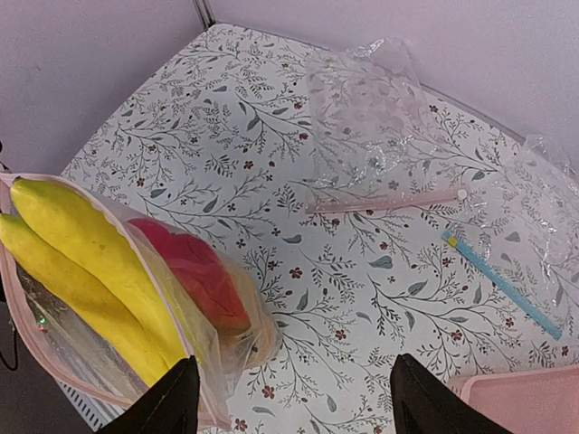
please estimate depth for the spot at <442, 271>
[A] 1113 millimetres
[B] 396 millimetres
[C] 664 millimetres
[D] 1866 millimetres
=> [B]
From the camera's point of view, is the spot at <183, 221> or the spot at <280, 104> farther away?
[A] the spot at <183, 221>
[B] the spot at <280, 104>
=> [B]
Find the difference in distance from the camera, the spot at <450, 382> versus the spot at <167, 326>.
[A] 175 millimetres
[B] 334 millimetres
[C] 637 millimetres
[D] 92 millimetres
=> [A]
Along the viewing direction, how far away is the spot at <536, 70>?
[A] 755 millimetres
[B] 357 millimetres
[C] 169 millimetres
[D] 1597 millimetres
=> [B]
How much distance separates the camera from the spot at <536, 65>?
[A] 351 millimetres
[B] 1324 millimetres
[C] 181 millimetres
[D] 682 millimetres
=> [A]
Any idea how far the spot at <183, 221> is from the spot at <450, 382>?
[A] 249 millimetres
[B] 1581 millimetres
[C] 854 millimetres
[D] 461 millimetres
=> [D]
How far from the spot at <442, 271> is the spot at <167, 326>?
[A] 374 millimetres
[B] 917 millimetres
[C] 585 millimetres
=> [A]
